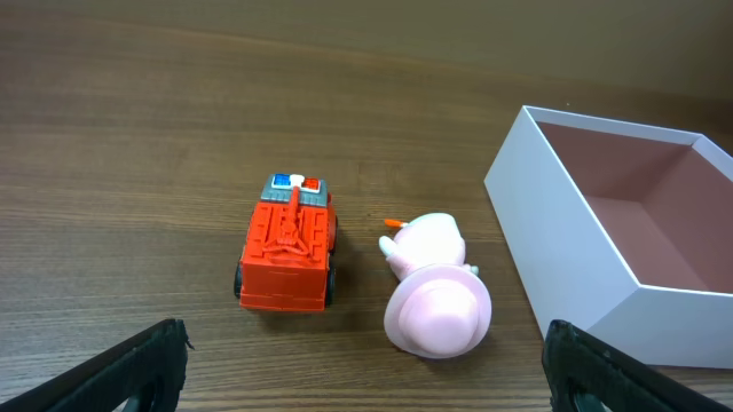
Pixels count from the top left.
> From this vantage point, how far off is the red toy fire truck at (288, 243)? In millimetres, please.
approximately 197 mm
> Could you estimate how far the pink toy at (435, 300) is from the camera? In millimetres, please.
approximately 216 mm
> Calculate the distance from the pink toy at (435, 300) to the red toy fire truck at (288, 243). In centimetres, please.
approximately 9.1 cm
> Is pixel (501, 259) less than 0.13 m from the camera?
no
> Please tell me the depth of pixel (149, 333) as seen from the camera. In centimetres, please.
approximately 8.1 cm
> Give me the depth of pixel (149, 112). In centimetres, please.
approximately 38.0 cm
